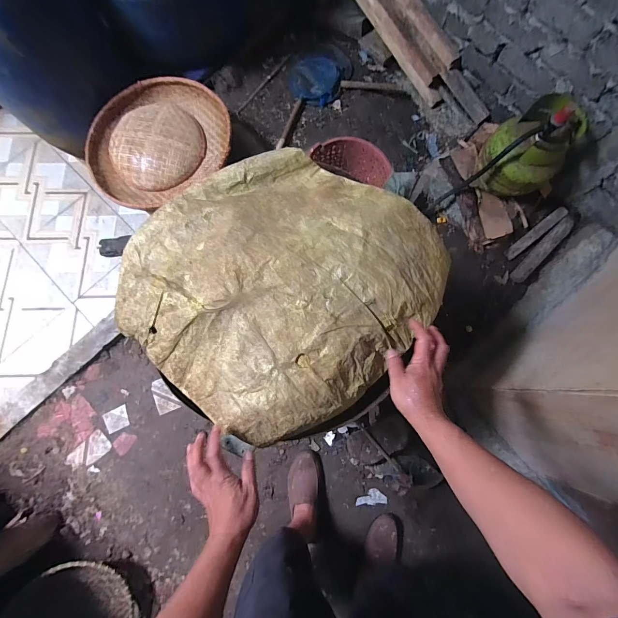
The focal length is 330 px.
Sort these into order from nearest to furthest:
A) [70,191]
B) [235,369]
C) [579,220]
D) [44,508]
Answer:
[235,369] → [44,508] → [579,220] → [70,191]

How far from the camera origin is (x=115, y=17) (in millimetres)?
1260

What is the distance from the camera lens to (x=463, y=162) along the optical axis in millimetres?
1321

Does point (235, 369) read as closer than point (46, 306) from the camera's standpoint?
Yes

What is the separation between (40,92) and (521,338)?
1.99 m

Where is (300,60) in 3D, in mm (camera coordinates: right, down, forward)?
(-41, -1141, 1497)

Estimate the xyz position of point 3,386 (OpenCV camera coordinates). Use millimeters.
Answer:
(-1269, 323, 1356)

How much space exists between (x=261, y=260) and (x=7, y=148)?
6.124 feet

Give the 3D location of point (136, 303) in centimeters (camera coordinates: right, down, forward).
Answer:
(-32.1, -0.9, 60.8)

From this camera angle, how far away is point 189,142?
1.23 m

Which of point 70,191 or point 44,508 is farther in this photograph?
point 70,191

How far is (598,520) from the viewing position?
100.6 cm

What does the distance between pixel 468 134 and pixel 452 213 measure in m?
0.39

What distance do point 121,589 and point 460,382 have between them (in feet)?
4.43

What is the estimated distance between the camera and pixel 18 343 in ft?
4.60

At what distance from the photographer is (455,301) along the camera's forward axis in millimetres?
1278

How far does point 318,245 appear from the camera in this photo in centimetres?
58.0

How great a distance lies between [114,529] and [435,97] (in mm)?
2100

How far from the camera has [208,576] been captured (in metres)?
0.40

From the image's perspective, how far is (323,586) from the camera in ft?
3.71

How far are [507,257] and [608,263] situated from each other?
32.3cm

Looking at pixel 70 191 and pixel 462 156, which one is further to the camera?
pixel 70 191

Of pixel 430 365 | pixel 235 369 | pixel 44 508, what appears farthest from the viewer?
pixel 44 508
